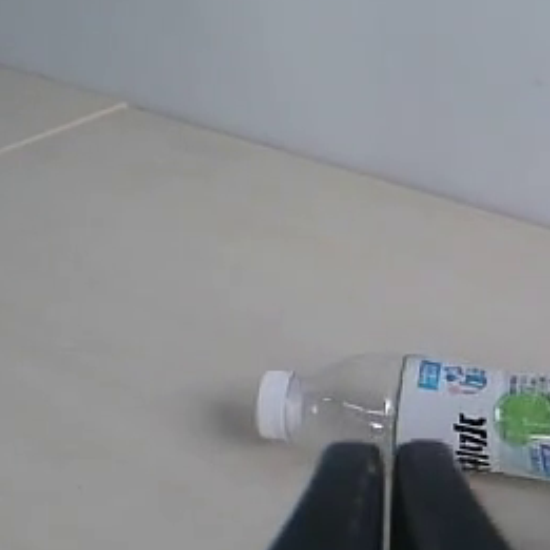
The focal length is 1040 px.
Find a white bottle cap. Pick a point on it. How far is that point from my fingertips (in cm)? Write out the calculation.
Where the fingertips would meet: at (394, 520), depth ~ 12.0 cm
White bottle cap: at (275, 386), depth ~ 61.6 cm
Forward = object depth - fingertip depth = 61.6 - 12.0 = 49.6 cm
Right of the fingertips ~ -6.4 cm
Down from the fingertips ~ 6.0 cm
Total distance = sqrt(forward**2 + right**2 + down**2) = sqrt(49.6**2 + (-6.4)**2 + 6.0**2) = 50.4 cm
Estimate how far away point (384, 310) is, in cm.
78.2
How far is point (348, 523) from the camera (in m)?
0.096
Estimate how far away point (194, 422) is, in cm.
66.6
